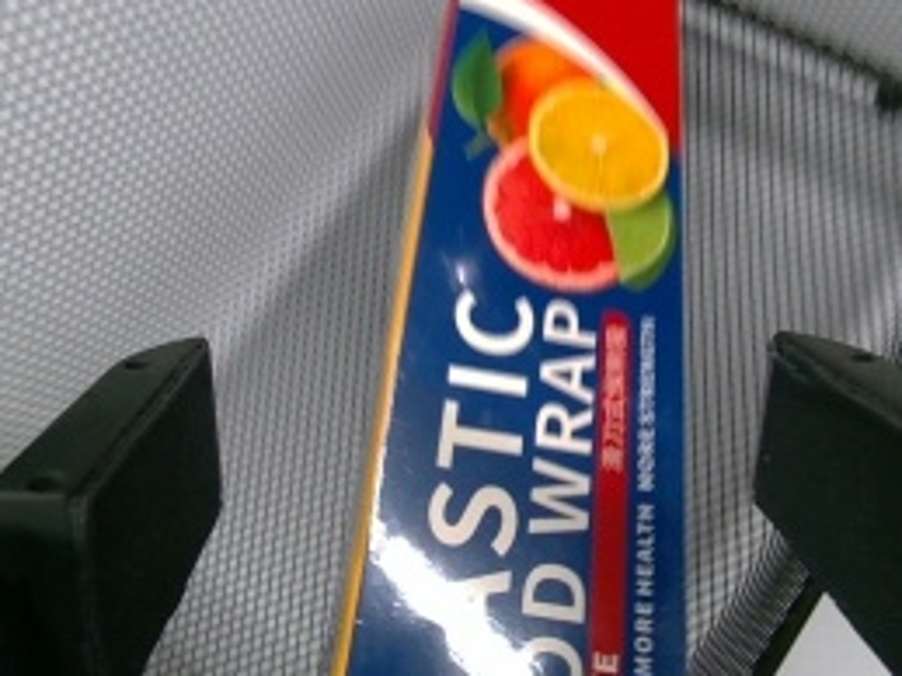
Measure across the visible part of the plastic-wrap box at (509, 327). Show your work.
Real span ≈ 5.4 cm
Edge pixels: (391, 327), (684, 327)
Apparent span = 684 − 391 = 293 px
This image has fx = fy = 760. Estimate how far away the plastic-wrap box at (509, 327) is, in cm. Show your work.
Distance from the camera = focal length × real span / apparent span = 760 × 5.4 / 293 = 14.0 cm
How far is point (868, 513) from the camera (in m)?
0.08
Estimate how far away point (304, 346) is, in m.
0.25
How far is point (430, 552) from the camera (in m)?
0.12
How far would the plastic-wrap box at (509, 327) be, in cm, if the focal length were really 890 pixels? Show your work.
Distance from the camera = focal length × real span / apparent span = 890 × 5.4 / 293 = 16.4 cm
